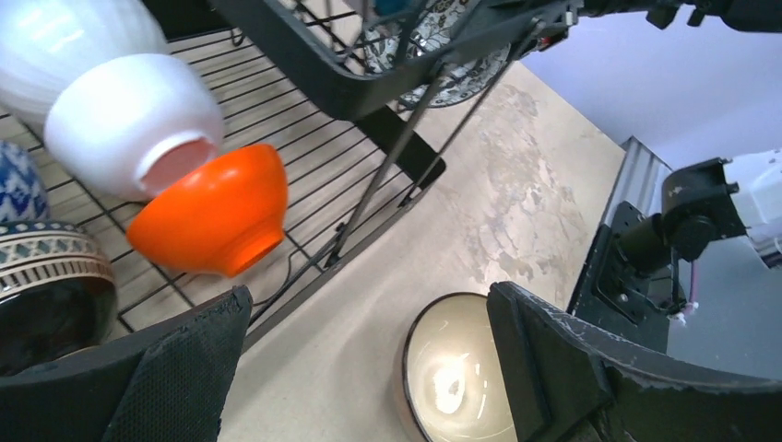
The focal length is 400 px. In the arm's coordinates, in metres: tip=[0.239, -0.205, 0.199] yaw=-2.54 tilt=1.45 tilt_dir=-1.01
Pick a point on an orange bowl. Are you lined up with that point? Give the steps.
Orange bowl: at (207, 227)
Spot straight below the gripper: (292, 394)
Error right in the image ≈ -0.076 m
Error up in the image ≈ 0.066 m
Image right, in the arm's axes = (cos(yaw), sin(yaw)) = (cos(-2.54), sin(-2.54)) = (-0.824, -0.566)
Image up, in the arm's axes = (-sin(yaw), cos(yaw)) = (0.566, -0.824)
Move = error right × image right + error up × image up = -0.076 × (-0.824, -0.566) + 0.066 × (0.566, -0.824) = (0.100, -0.011) m
New position = tip + move = (0.239, -0.205) + (0.100, -0.011) = (0.339, -0.216) m
Length of the move = √(0.100² + (-0.011)²) = 0.101 m
Lined up (within 0.02 m)? 0.101 ≥ 0.02, so no
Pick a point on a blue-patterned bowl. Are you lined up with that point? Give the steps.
Blue-patterned bowl: at (23, 189)
Spot straight below the gripper: (292, 394)
Error right in the image ≈ -0.168 m
Error up in the image ≈ 0.069 m
Image right, in the arm's axes = (cos(yaw), sin(yaw)) = (cos(-2.54), sin(-2.54)) = (-0.824, -0.566)
Image up, in the arm's axes = (-sin(yaw), cos(yaw)) = (0.566, -0.824)
Move = error right × image right + error up × image up = -0.168 × (-0.824, -0.566) + 0.069 × (0.566, -0.824) = (0.177, 0.038) m
New position = tip + move = (0.239, -0.205) + (0.177, 0.038) = (0.416, -0.167) m
Length of the move = √(0.177² + 0.038²) = 0.181 m
Lined up (within 0.02 m)? 0.181 ≥ 0.02, so no
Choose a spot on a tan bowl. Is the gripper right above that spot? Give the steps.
Tan bowl: at (449, 386)
Spot straight below the gripper: (292, 394)
Error right in the image ≈ 0.128 m
Error up in the image ≈ 0.015 m
Image right, in the arm's axes = (cos(yaw), sin(yaw)) = (cos(-2.54), sin(-2.54)) = (-0.824, -0.566)
Image up, in the arm's axes = (-sin(yaw), cos(yaw)) = (0.566, -0.824)
Move = error right × image right + error up × image up = 0.128 × (-0.824, -0.566) + 0.015 × (0.566, -0.824) = (-0.097, -0.085) m
New position = tip + move = (0.239, -0.205) + (-0.097, -0.085) = (0.142, -0.290) m
Length of the move = √((-0.097)² + (-0.085)²) = 0.129 m
Lined up (within 0.02 m)? 0.129 ≥ 0.02, so no
